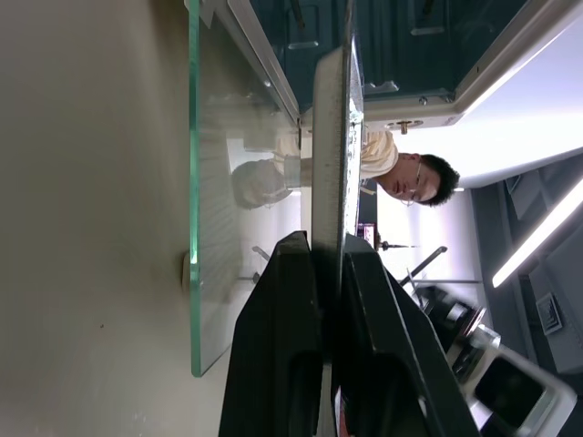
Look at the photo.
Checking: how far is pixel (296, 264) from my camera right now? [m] 0.073 m
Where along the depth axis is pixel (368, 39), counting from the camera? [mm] 339 mm
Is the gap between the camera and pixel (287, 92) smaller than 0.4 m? yes
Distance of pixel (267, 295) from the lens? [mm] 69 mm
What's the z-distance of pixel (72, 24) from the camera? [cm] 10.7 cm
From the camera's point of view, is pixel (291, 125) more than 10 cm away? yes
